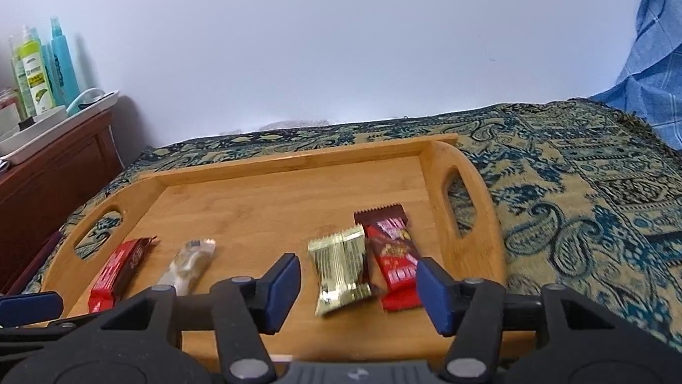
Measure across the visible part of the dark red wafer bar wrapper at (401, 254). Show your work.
True size ≈ 2.6 cm
Edges: (377, 262), (417, 250)
Size in the image = √((417 − 377)² + (262 − 250)²) = 42 px
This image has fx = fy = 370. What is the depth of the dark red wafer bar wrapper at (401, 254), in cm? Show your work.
Distance = focal length × true size / size in the image = 370 × 2.6 / 42 = 22.9 cm
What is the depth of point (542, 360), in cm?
5.5
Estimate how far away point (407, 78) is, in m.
0.596
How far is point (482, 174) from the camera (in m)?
0.352
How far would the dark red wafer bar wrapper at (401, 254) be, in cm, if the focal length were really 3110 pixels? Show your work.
Distance = focal length × true size / size in the image = 3110 × 2.6 / 42 = 192.5 cm
